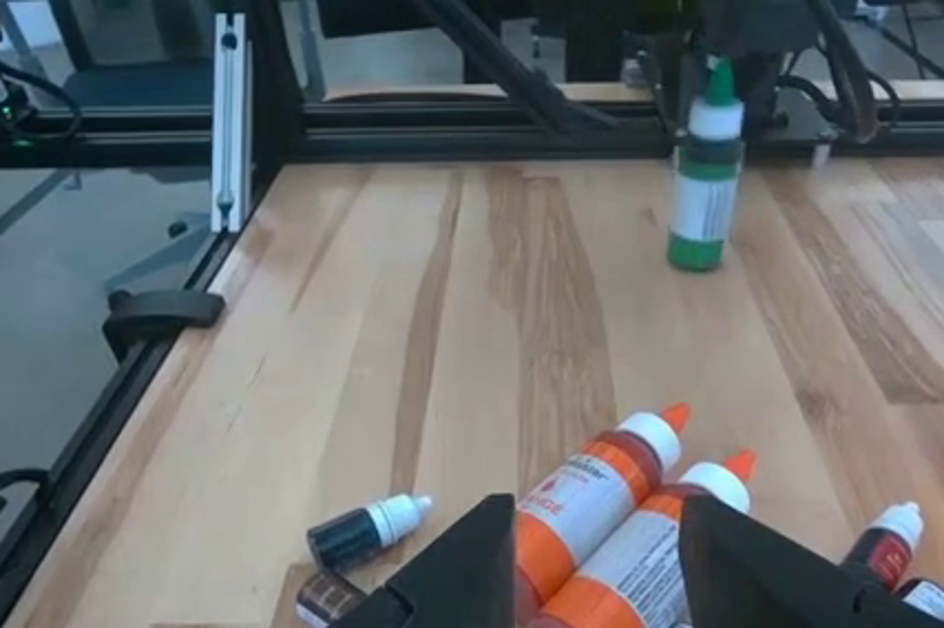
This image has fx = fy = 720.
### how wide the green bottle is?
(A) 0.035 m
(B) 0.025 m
A

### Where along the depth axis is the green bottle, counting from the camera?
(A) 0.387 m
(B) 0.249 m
A

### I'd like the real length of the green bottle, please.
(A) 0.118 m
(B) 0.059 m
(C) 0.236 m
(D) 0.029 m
A

